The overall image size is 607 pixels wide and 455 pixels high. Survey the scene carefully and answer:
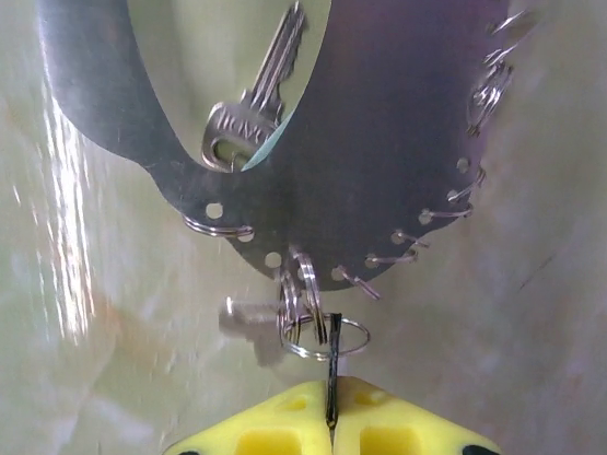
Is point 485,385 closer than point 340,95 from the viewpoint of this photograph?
No

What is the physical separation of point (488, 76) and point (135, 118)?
109 millimetres

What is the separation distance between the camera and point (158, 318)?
14.3 cm

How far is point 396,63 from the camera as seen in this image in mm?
126

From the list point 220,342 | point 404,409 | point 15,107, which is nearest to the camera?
point 404,409

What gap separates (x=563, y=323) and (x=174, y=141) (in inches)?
6.20

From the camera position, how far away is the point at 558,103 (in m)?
0.141

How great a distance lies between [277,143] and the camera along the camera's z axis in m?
0.126

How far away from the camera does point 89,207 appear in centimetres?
13.3

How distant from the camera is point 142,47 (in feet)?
0.406

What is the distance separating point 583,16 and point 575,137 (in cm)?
3.9

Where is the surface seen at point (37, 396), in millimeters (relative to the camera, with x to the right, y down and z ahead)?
(-90, 57, 145)

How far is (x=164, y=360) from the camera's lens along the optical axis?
147 millimetres

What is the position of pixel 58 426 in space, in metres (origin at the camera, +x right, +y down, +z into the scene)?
(-0.085, 0.069, 0.149)

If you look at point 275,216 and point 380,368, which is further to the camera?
point 380,368

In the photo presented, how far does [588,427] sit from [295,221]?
6.29 inches

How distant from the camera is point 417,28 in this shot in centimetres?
12.5
